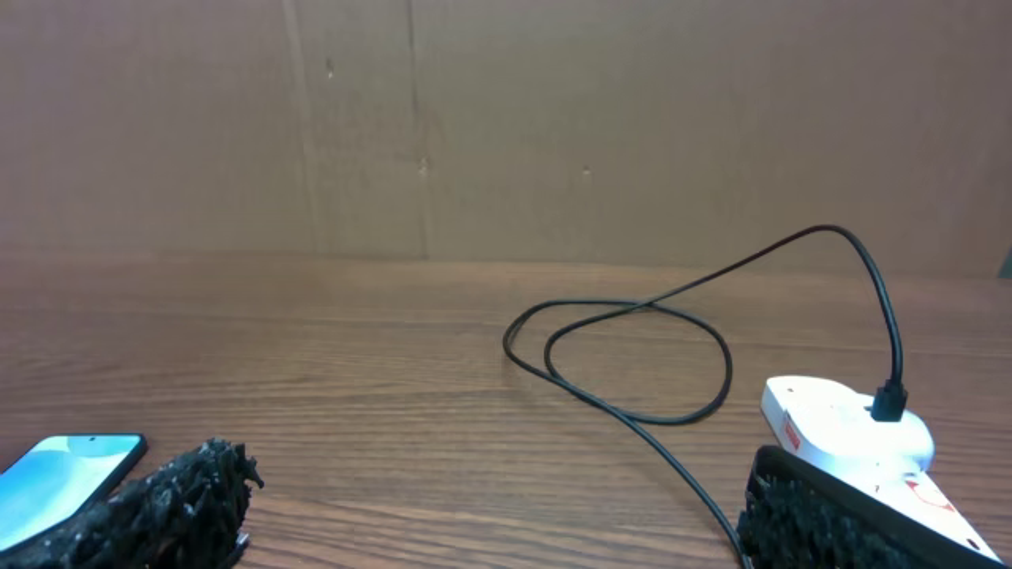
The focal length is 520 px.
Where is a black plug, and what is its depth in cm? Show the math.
Position in the image: (891, 395)
Opposite edges: (883, 421), (895, 383)
Size in pixels = √((895 - 883)² + (421 - 383)²) = 40 px
Physical size ≈ 2.2 cm
Depth = focal length · physical size / size in pixels = 520 · 2.2 / 40 = 28.6 cm
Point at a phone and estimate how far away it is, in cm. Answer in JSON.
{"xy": [71, 468], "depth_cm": 32.9}
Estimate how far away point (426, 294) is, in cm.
56.1
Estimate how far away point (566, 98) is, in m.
0.555
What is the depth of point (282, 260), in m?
0.657
